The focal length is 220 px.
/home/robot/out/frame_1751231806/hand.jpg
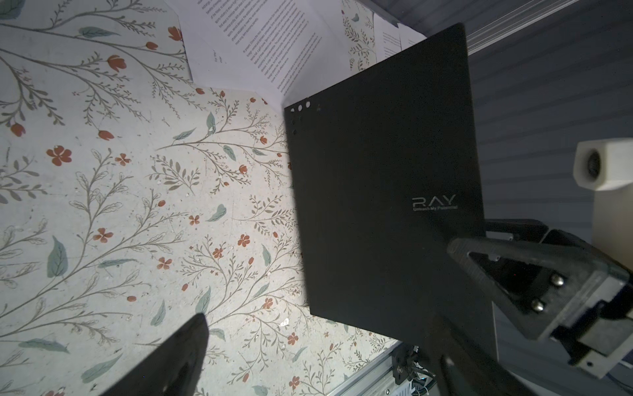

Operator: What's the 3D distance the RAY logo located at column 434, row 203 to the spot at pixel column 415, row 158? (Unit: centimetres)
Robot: 4.7 centimetres.
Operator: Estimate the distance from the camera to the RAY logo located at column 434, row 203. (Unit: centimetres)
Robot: 22.3 centimetres.
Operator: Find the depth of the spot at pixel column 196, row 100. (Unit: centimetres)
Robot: 28.1 centimetres.
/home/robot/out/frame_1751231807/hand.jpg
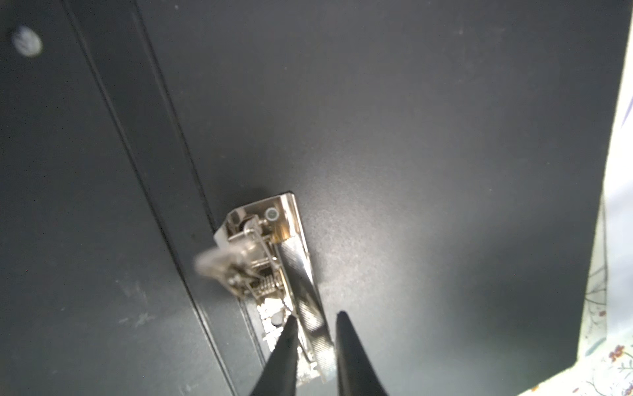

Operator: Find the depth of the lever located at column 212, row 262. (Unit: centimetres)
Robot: 9.6 centimetres.
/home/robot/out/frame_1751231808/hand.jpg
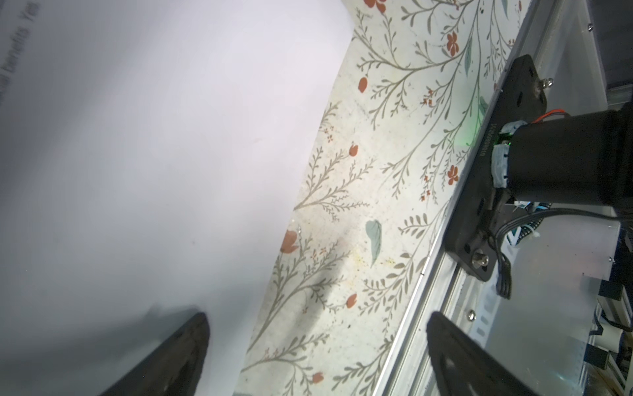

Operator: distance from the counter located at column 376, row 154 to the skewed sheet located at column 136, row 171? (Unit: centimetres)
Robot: 12.0 centimetres.
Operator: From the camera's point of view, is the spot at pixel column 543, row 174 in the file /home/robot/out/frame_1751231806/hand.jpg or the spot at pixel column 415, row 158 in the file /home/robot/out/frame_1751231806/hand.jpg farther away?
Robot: The spot at pixel column 543, row 174 in the file /home/robot/out/frame_1751231806/hand.jpg.
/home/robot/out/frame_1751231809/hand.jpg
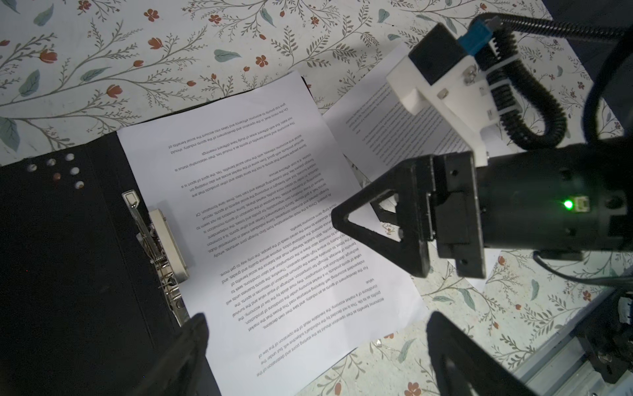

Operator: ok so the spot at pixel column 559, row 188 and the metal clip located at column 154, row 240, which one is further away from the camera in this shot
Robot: The metal clip located at column 154, row 240.
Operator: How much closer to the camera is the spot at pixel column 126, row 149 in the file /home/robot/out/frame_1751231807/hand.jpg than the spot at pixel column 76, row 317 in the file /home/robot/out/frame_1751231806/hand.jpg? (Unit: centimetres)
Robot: 13.2 centimetres.
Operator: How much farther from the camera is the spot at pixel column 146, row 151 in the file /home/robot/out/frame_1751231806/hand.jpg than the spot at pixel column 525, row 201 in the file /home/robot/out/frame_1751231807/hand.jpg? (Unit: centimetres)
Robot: 11.5 centimetres.
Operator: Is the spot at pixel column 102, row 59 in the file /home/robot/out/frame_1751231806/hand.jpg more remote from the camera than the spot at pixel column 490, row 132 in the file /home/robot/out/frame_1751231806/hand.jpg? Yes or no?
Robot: No.
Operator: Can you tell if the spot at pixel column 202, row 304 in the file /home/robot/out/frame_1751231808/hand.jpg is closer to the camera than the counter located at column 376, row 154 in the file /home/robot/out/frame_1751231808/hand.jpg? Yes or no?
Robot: Yes.
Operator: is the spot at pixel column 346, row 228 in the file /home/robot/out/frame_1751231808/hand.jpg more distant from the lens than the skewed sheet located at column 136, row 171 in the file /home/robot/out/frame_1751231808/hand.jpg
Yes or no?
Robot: Yes.
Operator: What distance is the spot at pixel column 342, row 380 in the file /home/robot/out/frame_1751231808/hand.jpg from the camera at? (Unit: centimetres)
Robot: 13.7 centimetres.
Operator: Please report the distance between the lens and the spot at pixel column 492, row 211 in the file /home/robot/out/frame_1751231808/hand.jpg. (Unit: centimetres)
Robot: 18.8 centimetres.
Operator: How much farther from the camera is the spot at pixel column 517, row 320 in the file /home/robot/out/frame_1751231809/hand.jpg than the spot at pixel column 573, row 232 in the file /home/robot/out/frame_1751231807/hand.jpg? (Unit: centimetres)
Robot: 13.9 centimetres.
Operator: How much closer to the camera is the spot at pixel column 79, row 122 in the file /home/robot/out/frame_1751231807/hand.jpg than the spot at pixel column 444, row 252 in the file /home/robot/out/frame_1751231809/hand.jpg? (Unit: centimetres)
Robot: 5.6 centimetres.
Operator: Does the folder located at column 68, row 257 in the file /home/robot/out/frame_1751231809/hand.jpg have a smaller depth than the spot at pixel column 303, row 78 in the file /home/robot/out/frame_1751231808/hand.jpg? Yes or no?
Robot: No.
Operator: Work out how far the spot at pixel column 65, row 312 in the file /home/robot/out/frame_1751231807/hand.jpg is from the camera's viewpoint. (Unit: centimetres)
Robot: 8.8 centimetres.
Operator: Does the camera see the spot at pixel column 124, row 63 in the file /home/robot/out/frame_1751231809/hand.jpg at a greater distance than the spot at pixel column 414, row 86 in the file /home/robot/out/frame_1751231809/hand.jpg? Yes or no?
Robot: Yes.
